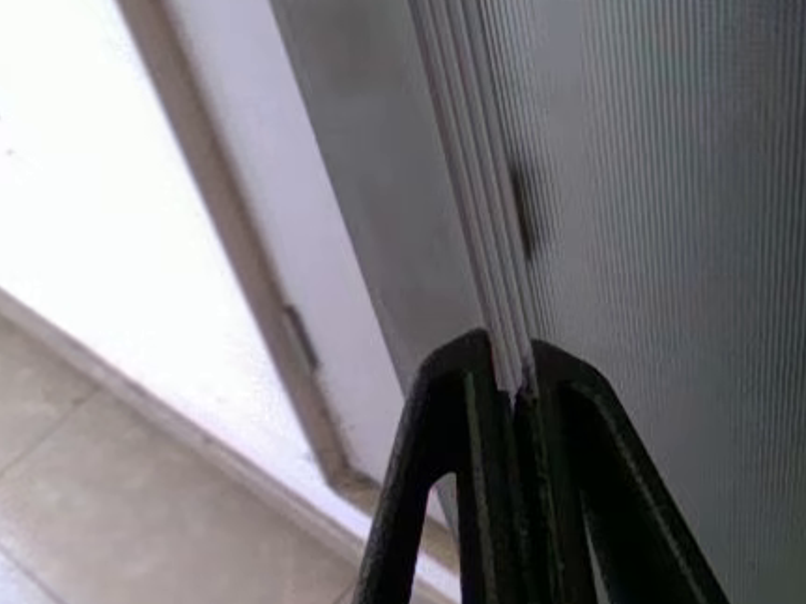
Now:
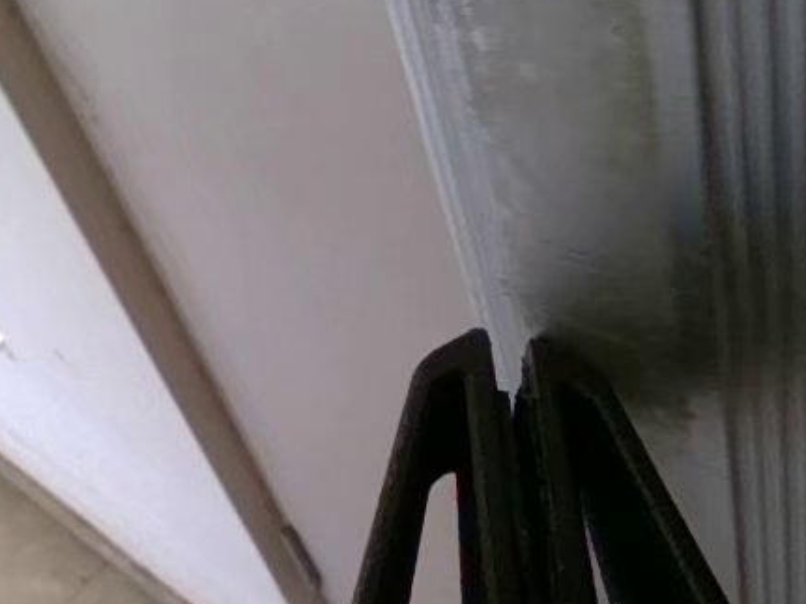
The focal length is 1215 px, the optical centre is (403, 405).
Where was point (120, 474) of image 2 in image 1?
[124, 276]
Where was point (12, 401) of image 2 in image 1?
[15, 215]
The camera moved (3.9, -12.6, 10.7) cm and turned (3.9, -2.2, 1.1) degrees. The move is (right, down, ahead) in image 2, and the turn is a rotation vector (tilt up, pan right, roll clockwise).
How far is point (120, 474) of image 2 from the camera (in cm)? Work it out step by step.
Same point in image 1: (124, 276)
Lens distortion: small
Without the rotation = (124, 276) rotated by (-3.9, 2.2, -1.1) degrees = (172, 365)
Disparity in y = 365 - 474 = -109 px
Pixels from centre = 365 - 405 = -40 px
Depth = (focal length * move down - pixels from centre * move ahead) / disparity = (1215 * (-12.6) - (-40) * 10.7) / (-109) = (-15309 - (-428)) / (-109) = -14881 / (-109) = 136.5 cm
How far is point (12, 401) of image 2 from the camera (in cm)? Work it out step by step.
Same point in image 1: (15, 215)
Lens distortion: small
Without the rotation = (15, 215) rotated by (-3.9, 2.2, -1.1) degrees = (66, 308)
Disparity in y = 308 - 401 = -93 px
Pixels from centre = 308 - 405 = -97 px
Depth = (focal length * move down - pixels from centre * move ahead) / disparity = (1215 * (-12.6) - (-97) * 10.7) / (-93) = (-15309 - (-1037.9)) / (-93) = -14271.1 / (-93) = 153.5 cm
